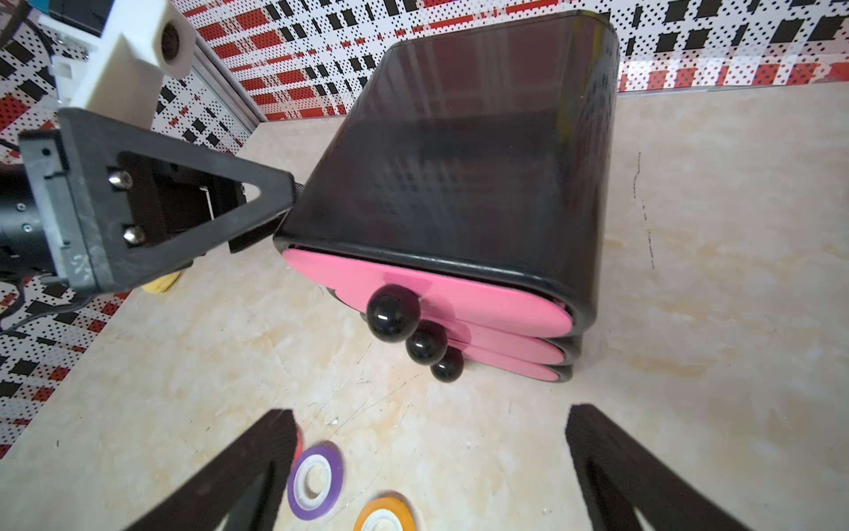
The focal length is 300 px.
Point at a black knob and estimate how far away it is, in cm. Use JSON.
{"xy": [393, 310], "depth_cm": 15.3}
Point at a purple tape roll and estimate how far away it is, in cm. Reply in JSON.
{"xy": [323, 456], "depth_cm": 29.0}
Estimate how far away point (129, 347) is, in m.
0.464
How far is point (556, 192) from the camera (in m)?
0.138
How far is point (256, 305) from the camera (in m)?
0.426
